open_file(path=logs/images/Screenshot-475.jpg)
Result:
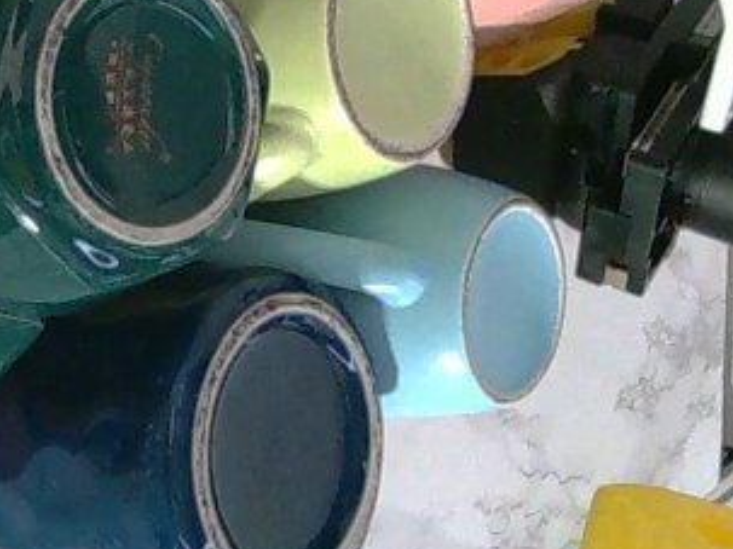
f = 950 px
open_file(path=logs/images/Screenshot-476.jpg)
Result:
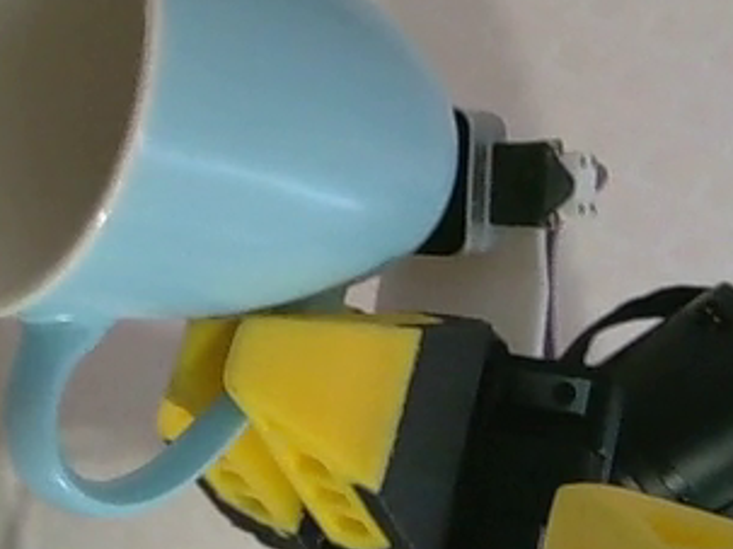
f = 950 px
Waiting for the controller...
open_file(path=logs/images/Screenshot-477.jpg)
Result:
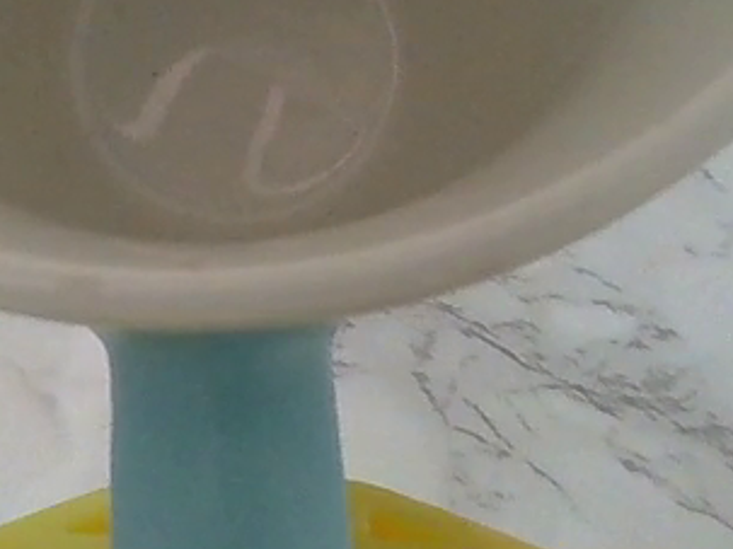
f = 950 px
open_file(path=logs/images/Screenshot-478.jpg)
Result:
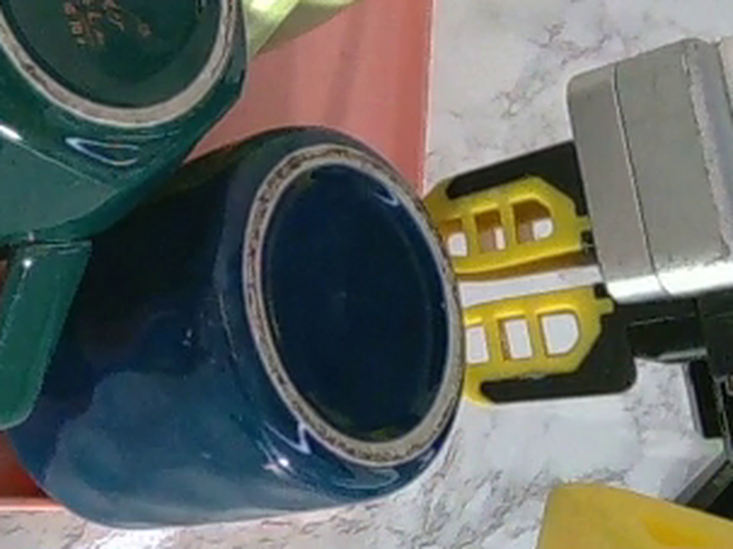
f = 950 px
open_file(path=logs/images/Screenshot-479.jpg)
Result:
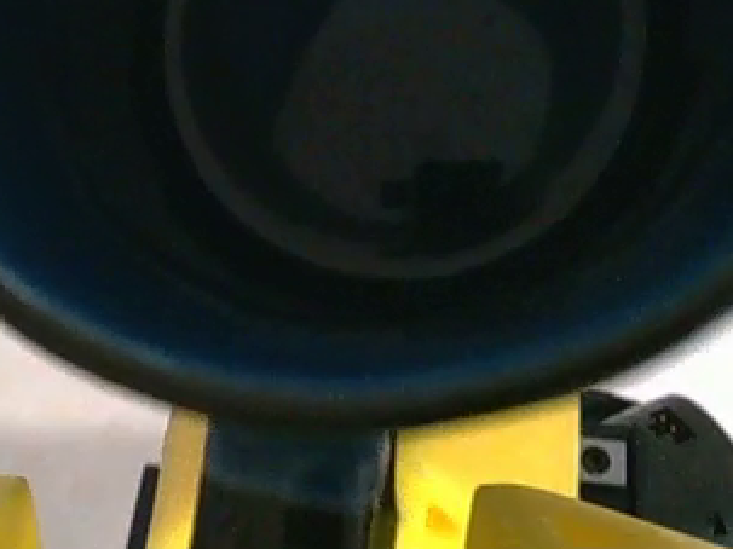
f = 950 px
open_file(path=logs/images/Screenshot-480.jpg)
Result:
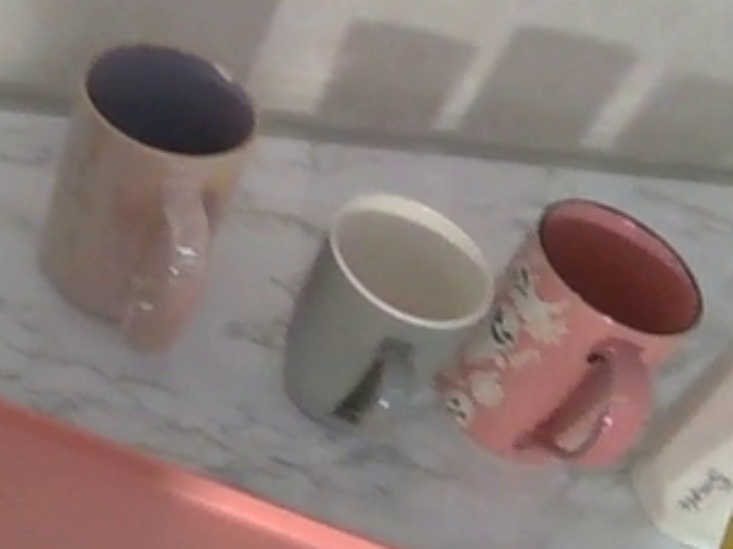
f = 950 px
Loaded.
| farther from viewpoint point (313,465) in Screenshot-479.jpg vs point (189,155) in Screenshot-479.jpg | point (189,155) in Screenshot-479.jpg |
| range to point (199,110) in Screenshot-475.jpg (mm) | 160 |
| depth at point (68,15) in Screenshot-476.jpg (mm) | 187 |
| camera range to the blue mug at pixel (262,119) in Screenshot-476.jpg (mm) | 157 |
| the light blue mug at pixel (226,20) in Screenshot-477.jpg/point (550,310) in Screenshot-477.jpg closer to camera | light blue mug at pixel (226,20) in Screenshot-477.jpg |
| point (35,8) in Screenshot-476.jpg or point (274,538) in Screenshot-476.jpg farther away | point (274,538) in Screenshot-476.jpg |
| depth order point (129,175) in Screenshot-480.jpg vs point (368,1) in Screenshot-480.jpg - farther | point (368,1) in Screenshot-480.jpg |
